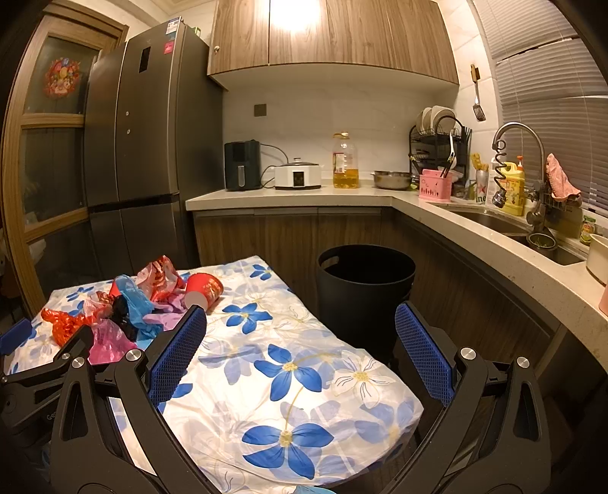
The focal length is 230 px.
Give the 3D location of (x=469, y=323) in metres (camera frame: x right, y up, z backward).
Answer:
(0.401, -0.196, -0.418)

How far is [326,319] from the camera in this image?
1.576 ft

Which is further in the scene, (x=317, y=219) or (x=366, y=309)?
(x=317, y=219)

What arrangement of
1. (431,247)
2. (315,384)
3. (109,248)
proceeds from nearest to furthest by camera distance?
(315,384) → (431,247) → (109,248)

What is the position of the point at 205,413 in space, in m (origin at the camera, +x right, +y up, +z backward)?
(-0.122, -0.219, -0.217)

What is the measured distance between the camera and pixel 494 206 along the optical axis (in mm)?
767

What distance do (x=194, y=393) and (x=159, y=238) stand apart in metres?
0.91

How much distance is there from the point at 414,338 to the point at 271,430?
23.8 cm

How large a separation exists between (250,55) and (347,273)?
1245 millimetres

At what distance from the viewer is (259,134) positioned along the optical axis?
1428 millimetres

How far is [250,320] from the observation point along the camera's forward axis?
414 mm

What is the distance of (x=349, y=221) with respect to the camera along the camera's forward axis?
1.03 metres

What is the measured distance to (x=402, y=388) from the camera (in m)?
0.26

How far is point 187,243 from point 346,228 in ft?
2.50

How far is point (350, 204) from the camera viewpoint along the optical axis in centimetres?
99.2

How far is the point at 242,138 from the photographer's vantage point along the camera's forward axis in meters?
1.44

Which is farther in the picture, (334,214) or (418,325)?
(334,214)
